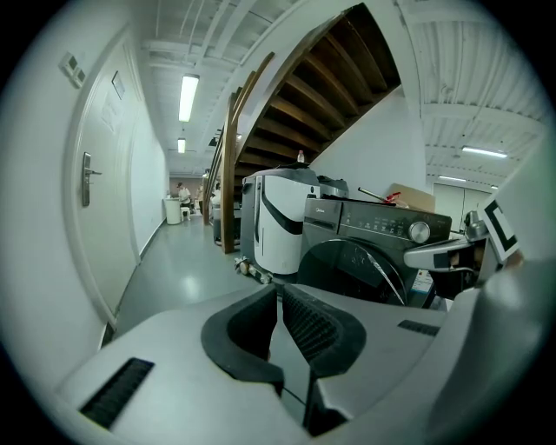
Of the spot at x=356, y=149 and the spot at x=200, y=125, which sits deeper in the scene? Answer in JSON.
=> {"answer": "spot at x=200, y=125"}
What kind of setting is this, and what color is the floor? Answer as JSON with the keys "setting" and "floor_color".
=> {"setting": "indoor workspace", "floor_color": "grey"}
Need depth of the door near x=352, y=265 from the camera. Use metres. Answer in JSON.
=> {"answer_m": 0.44}
does the spot at x=255, y=189 exceed 3 meters in distance from the camera
Answer in JSON.
=> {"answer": false}
am i right that the spot at x=370, y=120 is further from camera than the spot at x=209, y=189
Answer in JSON.
=> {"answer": false}
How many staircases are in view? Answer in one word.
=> One
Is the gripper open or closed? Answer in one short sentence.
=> The gripper is nearly closed, with only a narrow gap between its fingers.
